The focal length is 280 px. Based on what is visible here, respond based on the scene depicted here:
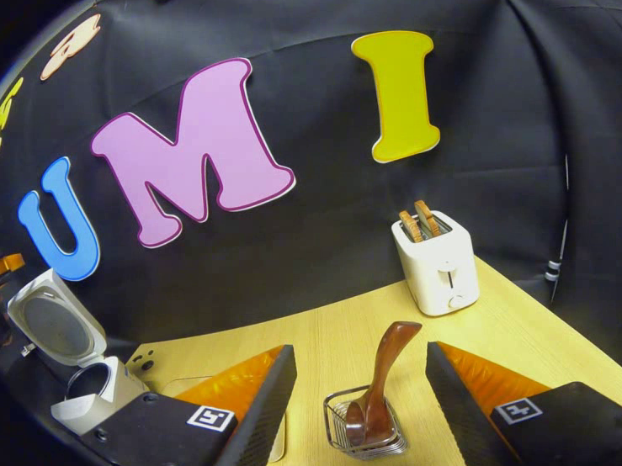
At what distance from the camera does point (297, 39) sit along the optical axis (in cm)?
36.4

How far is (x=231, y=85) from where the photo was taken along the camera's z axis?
389mm

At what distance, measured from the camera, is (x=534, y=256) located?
49.9cm

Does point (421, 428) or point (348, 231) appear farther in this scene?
point (348, 231)

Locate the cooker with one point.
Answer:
[76, 361]

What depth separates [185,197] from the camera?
0.462 metres

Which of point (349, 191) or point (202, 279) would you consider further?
point (202, 279)

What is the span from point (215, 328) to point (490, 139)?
33.30 inches

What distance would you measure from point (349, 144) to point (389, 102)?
121 millimetres

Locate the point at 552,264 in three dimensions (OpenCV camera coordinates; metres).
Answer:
(0.599, 0.092, 0.468)

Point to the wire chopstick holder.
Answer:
(365, 435)

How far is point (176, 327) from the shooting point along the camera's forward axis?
2.117 ft

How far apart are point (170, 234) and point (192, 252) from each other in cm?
6.5

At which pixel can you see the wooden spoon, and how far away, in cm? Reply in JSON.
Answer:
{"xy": [379, 384], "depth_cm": 22.3}

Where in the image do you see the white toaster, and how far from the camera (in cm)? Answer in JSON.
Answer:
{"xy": [438, 264], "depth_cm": 39.3}

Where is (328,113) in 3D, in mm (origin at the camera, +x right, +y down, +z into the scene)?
(25, -239, 434)

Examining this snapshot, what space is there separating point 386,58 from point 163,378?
96.0cm

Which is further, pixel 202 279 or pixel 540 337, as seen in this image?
pixel 202 279

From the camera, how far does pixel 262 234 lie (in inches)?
20.65

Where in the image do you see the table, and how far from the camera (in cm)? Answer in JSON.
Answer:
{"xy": [523, 336], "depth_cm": 28.9}

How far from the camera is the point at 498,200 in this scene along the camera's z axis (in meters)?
0.496

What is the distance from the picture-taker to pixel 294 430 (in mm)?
297
